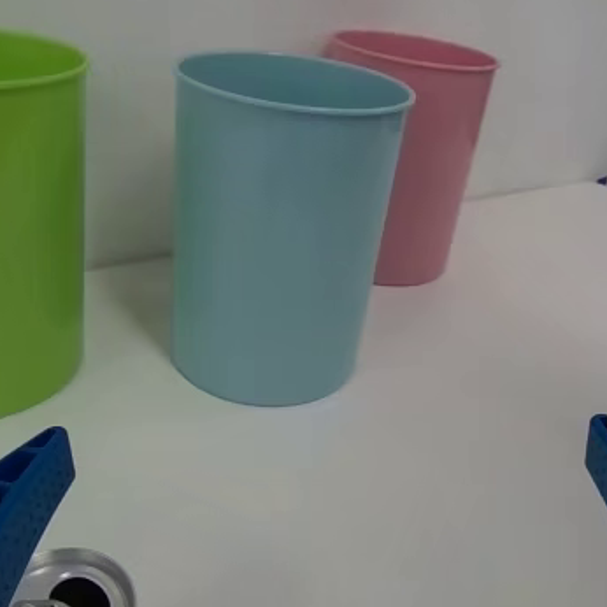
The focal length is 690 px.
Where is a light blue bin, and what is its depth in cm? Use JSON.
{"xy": [278, 228], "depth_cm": 43.9}
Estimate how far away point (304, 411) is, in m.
0.500
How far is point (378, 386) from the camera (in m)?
0.538
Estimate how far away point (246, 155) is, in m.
0.419
